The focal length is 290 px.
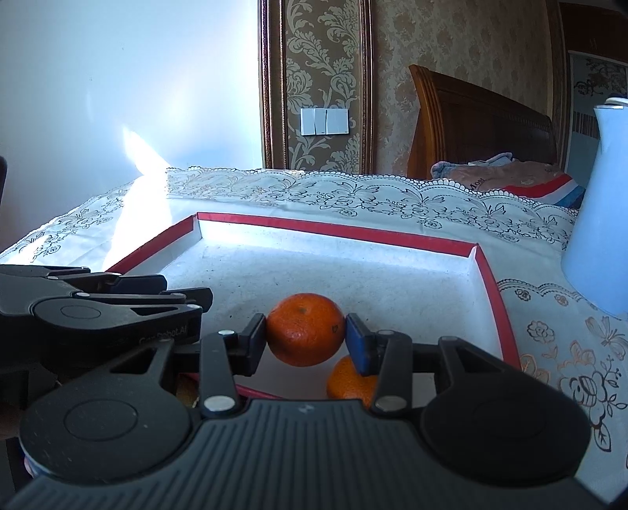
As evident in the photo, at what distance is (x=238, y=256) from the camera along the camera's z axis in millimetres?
301

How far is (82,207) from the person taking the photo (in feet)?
1.651

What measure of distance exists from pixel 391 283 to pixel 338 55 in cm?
86.0

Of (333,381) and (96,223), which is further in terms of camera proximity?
(96,223)

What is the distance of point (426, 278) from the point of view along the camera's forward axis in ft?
0.833

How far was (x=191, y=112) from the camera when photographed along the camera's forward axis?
767 mm

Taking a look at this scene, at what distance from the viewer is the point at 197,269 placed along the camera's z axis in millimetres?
280

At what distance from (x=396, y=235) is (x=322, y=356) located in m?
0.176

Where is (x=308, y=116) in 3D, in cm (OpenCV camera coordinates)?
(1.1, -41.3, 85.2)

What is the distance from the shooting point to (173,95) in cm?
72.2

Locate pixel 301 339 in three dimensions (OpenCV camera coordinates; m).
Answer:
(-0.001, 0.039, 0.122)

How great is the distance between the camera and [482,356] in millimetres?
69

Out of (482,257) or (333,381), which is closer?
(333,381)

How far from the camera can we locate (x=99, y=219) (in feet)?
1.395

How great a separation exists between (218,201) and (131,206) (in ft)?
0.587

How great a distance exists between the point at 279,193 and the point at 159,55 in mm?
632

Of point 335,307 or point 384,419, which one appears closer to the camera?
point 384,419

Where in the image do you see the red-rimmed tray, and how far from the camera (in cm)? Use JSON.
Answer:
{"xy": [393, 237], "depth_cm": 27.1}
